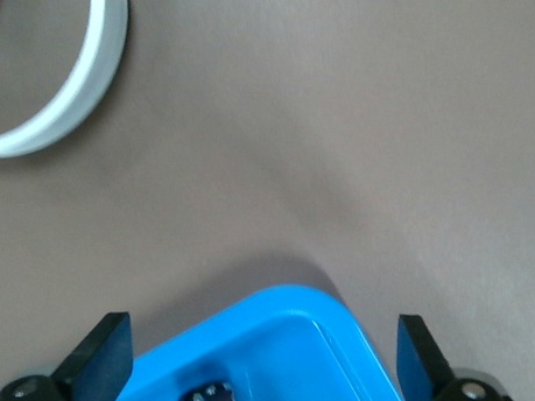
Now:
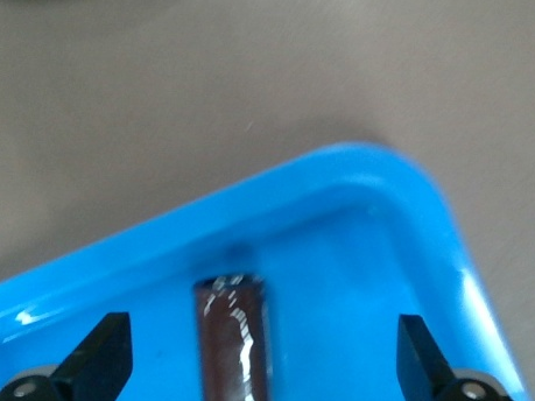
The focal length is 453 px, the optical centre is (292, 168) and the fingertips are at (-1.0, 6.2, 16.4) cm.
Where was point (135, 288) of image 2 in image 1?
out of view
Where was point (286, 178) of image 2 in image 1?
[239, 317]
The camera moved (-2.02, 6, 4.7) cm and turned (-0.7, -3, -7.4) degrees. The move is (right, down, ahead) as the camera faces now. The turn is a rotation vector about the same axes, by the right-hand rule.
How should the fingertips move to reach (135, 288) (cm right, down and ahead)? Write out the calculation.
Match in image 1: out of view, so can't triangulate
Depth ≈ 20.3 cm
Right of the camera = (x − centre x) × depth ÷ focal length = (135 − 292) × 20.3 ÷ 453 = -7.0 cm
Down from the camera = (y − centre y) × depth ÷ focal length = (288 − 168) × 20.3 ÷ 453 = 5.4 cm
From the fingertips = (right, down, depth) − fingertips = (-7.0, 5.4, 20.3) − (-1.0, 6.2, 16.4) = (-6.0, -0.8, 3.9) cm
Would closing now pinch that exact spot? no
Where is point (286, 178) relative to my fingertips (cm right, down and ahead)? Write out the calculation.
Match in image 1: (239, 317)
Lens distortion: small
Corrected for the turn = (239, 317) rotated by (0.7, 3, 7.4) degrees = (245, 304)
Disparity in y = 304 − 178 = 126 px
Pixels from centre = 304 − 168 = 136 px
Depth = (focal length × move down − pixels from centre × move ahead) ÷ disparity = (453 × 6 − 136 × 4.7) ÷ 126 = (2718 − 639.2) ÷ 126 = 2078.8 ÷ 126 = 16.5 cm
Right of the camera = (x − centre x) × depth ÷ focal length = (286 − 292) × 16.5 ÷ 453 = -0.2 cm
Down from the camera = (y − centre y) × depth ÷ focal length = (178 − 168) × 16.5 ÷ 453 = 0.4 cm
From the fingertips = (right, down, depth) − fingertips = (-0.2, 0.4, 16.5) − (-1.0, 6.2, 16.4) = (0.8, -5.8, 0.1) cm
Would closing now pinch that exact spot? no
